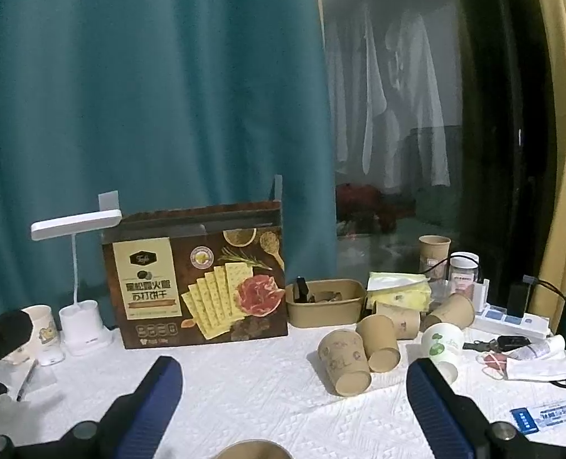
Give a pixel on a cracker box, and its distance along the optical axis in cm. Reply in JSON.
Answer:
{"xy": [198, 284], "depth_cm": 60.2}

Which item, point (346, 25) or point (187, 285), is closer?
point (187, 285)

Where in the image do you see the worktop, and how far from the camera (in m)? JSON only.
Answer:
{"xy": [343, 451], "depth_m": 0.345}

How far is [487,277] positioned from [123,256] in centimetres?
121.9

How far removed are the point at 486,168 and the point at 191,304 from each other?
1152mm

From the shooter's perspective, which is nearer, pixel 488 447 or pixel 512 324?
pixel 488 447

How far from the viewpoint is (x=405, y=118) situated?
1386mm

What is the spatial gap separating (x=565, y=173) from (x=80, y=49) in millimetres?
1275

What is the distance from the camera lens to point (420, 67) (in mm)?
1343

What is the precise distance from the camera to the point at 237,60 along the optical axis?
0.640 metres

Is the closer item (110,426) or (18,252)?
(110,426)

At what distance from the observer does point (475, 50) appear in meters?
1.082

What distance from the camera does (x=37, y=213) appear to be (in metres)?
0.612

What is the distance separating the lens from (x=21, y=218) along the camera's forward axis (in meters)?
0.605

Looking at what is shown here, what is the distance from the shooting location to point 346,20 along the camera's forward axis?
3.816 feet

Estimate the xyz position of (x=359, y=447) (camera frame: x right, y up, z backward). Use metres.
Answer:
(0.094, -0.265, -0.348)

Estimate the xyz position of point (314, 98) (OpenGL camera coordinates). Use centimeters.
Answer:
(5.9, 25.4, -62.2)

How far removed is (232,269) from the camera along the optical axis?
0.607 m

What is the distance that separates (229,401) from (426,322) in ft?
1.242
